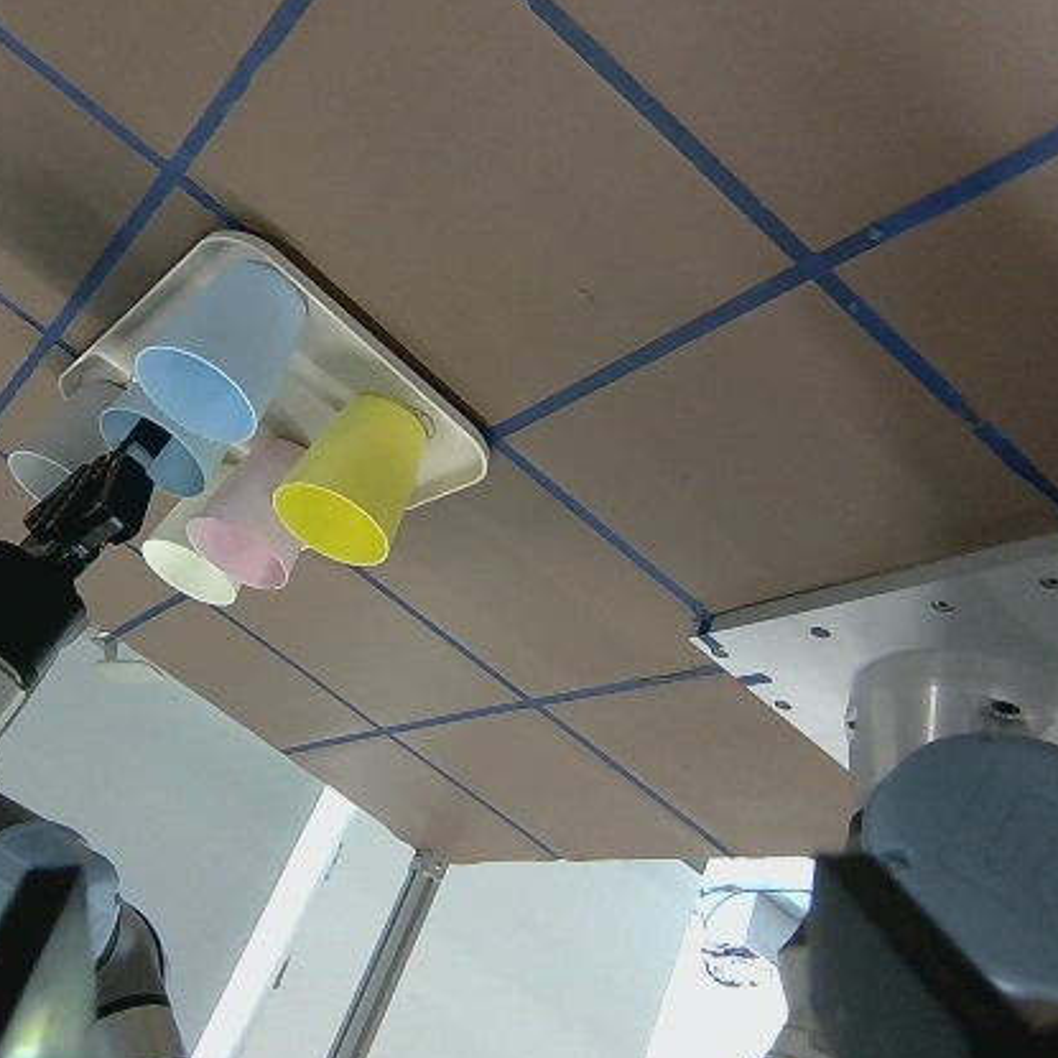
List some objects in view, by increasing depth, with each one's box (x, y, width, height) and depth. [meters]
1. light blue cup: [135, 263, 171, 181]; 0.626 m
2. white tray: [61, 232, 428, 275]; 0.710 m
3. yellow cup: [273, 395, 155, 171]; 0.724 m
4. pink cup: [186, 438, 117, 151]; 0.763 m

